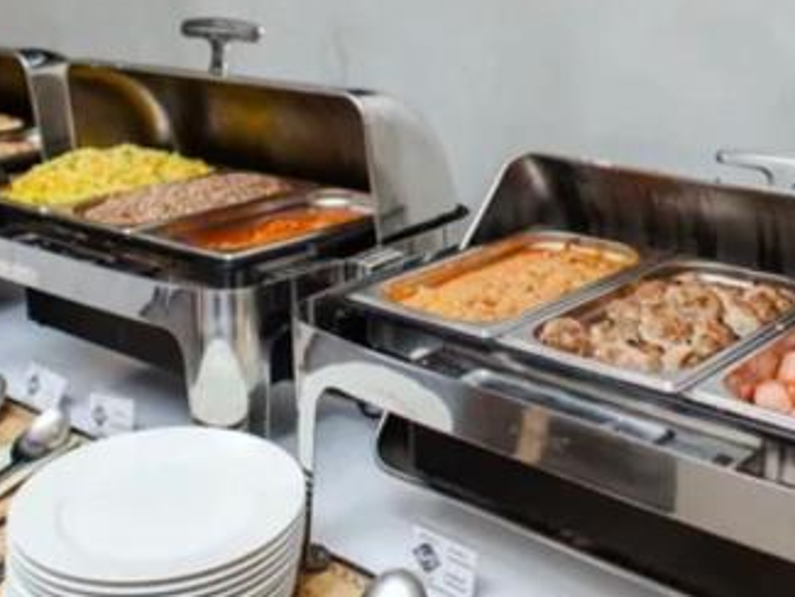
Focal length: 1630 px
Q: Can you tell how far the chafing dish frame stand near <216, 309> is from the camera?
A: 170 cm.
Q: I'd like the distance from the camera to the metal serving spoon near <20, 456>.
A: 176 cm.
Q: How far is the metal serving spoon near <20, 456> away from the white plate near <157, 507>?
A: 29 cm.
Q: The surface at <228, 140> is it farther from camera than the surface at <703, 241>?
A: Yes.
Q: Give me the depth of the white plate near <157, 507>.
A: 154 cm.
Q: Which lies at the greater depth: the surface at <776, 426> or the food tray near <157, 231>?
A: The food tray near <157, 231>.
